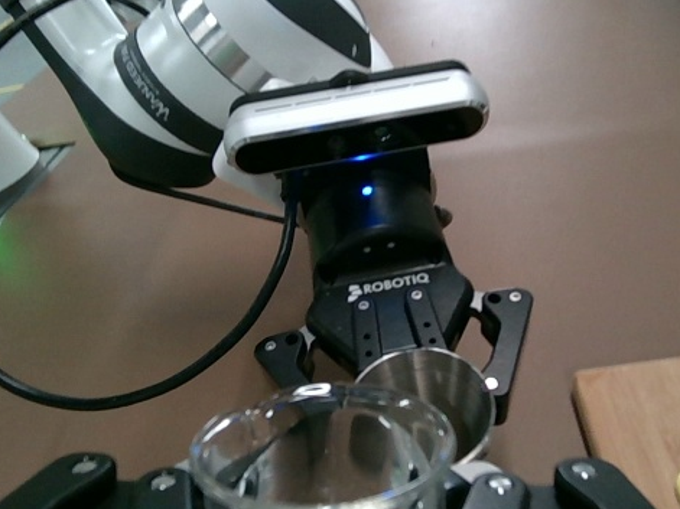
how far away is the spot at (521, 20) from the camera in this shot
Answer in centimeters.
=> 79.4 centimeters
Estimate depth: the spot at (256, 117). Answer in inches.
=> 7.7 inches
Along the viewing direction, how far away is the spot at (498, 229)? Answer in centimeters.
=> 47.4 centimeters
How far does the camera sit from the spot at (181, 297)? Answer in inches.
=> 20.1 inches
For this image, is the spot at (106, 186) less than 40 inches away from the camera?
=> Yes
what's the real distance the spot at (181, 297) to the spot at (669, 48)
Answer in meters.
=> 0.625 meters
